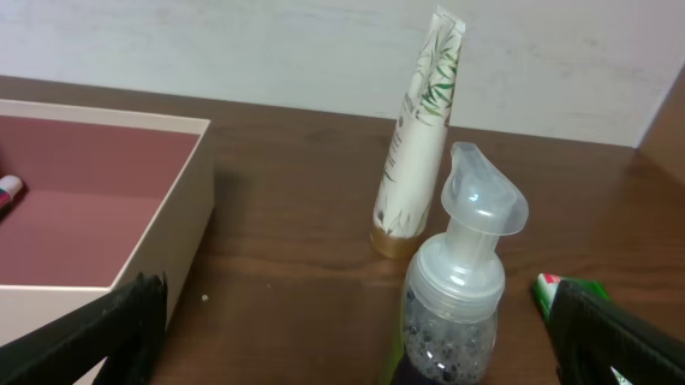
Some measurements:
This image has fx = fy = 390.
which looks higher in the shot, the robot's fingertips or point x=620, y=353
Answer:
The robot's fingertips are higher in the shot.
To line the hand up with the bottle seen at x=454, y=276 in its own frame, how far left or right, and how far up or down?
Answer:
To line the gripper up with the bottle seen at x=454, y=276 in its own frame, it should move 4.1 cm to the right and 4.0 cm down.
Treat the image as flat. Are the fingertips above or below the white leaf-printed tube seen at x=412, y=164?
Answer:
The fingertips appear below the white leaf-printed tube seen at x=412, y=164 in the image.
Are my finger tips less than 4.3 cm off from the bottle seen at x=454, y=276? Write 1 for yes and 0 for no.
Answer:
0
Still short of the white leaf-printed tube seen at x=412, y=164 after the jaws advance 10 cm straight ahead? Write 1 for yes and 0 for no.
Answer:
1
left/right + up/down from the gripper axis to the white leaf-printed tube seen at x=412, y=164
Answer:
You'd move 4.2 cm to the right and 5.3 cm down.
